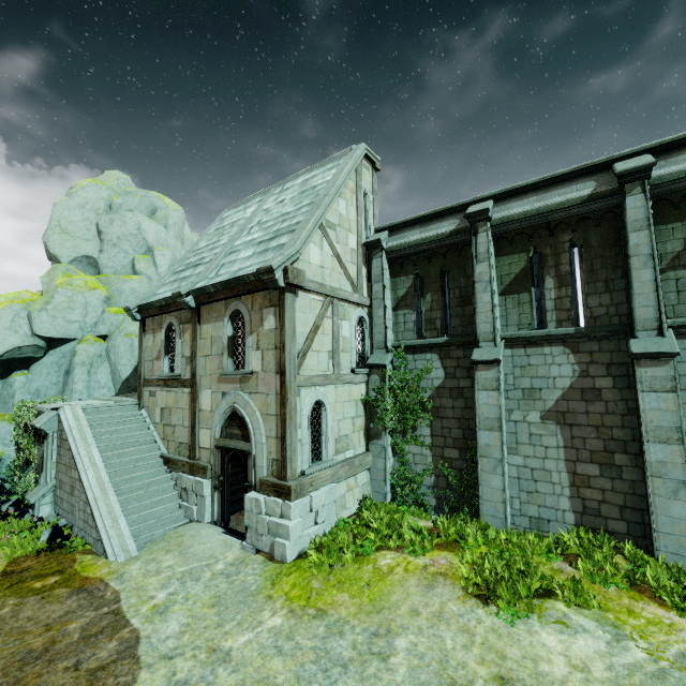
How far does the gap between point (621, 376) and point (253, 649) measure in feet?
33.2

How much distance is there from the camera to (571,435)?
916 centimetres

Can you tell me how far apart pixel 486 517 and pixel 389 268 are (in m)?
8.69

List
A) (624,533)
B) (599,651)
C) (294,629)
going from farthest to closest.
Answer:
(624,533)
(294,629)
(599,651)

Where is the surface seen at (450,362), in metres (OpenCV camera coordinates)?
(3.56, 0.66, 11.34)

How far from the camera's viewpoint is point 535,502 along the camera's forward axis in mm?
9406

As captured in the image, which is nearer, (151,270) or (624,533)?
(624,533)

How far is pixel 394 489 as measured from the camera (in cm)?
1172

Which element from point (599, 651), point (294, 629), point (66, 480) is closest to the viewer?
point (599, 651)

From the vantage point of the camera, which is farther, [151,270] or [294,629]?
[151,270]

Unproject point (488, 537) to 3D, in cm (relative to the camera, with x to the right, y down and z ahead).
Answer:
(360, 482, 849)

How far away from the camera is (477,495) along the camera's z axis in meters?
9.98

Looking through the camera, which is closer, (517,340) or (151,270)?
(517,340)

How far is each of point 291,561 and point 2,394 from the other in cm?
1864

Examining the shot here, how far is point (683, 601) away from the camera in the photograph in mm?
6129

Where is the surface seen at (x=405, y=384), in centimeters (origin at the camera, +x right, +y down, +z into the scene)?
(218, 143, 1192)

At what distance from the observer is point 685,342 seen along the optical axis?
8133 millimetres

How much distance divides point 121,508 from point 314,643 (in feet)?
24.1

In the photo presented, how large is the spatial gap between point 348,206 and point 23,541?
14.5m

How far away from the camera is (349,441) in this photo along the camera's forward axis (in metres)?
11.5

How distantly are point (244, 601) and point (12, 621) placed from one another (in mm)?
4550

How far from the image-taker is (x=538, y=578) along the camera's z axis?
686 centimetres

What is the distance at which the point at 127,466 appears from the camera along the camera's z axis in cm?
1138
